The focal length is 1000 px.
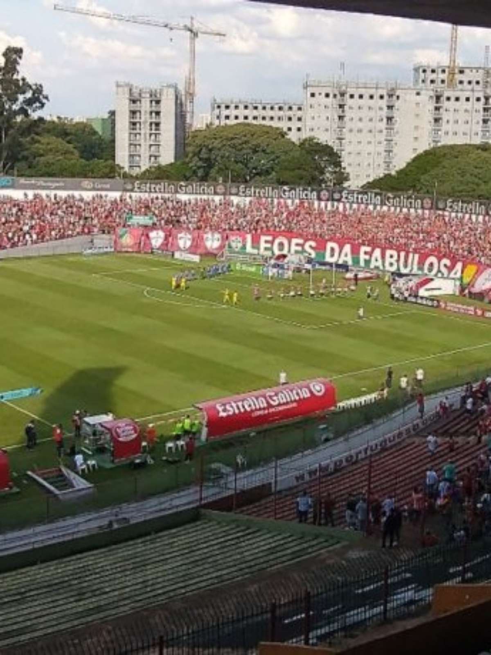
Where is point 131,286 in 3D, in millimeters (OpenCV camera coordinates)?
(-6658, -2379, 58281)

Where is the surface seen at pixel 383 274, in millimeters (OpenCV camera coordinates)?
(9008, -3456, 65062)

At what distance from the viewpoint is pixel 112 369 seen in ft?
125

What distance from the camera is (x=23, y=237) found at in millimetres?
72875

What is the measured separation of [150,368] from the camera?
127ft

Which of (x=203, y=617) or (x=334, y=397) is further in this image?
(x=334, y=397)

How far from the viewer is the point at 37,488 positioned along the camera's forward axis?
2608 centimetres

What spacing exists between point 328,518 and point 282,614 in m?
8.89

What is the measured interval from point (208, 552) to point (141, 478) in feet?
17.5

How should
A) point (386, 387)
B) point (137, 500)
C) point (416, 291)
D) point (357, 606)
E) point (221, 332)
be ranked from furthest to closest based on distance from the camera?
point (416, 291) → point (221, 332) → point (386, 387) → point (137, 500) → point (357, 606)

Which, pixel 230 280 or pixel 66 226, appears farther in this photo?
pixel 66 226

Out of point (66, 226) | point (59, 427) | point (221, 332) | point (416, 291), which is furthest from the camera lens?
point (66, 226)

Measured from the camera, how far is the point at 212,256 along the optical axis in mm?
72938

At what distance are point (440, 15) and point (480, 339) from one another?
3803cm

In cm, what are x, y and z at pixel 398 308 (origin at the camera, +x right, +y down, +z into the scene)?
(824, -100, 5362)

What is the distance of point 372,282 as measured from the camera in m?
62.4

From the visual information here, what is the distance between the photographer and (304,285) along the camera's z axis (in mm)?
59719

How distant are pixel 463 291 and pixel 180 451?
3261 cm

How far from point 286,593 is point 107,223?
6670 centimetres

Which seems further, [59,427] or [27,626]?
[59,427]

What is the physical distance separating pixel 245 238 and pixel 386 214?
506 inches

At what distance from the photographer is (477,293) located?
57062 millimetres

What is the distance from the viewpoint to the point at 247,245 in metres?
72.6
